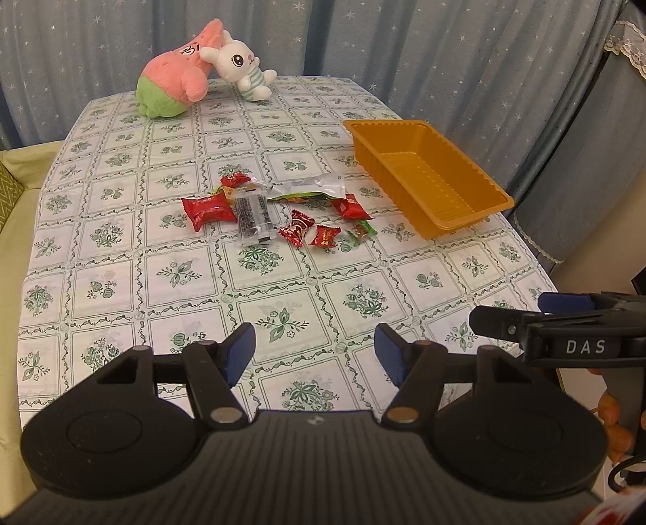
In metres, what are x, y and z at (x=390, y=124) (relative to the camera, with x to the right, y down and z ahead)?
(0.147, -0.253, 0.533)

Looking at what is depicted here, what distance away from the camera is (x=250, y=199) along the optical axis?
1.284 ft

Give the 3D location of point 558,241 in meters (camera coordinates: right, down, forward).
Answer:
(1.104, -0.063, 1.033)

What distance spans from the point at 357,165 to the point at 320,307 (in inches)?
11.63

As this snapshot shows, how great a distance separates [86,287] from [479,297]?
1.705ft

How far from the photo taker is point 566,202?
923mm

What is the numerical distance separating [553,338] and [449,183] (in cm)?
48.8

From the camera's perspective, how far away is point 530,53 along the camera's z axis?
775 millimetres

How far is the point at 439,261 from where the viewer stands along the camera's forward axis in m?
0.41

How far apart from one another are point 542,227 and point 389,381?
4.134 feet

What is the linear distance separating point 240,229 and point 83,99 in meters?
0.96

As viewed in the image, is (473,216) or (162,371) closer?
(162,371)

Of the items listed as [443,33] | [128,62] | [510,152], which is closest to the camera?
[128,62]

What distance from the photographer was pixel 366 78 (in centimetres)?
90.7

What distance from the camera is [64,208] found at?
346mm

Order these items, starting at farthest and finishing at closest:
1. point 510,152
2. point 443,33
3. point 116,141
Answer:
1. point 510,152
2. point 443,33
3. point 116,141

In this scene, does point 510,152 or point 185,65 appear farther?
point 510,152

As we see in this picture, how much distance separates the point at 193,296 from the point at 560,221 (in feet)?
4.55

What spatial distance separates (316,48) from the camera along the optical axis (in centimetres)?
80.2

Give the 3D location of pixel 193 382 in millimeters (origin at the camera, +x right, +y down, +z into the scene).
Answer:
(-33, 34, 72)

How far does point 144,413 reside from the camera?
0.05 meters

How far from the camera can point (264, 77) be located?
2.019ft

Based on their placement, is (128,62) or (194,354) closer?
(194,354)
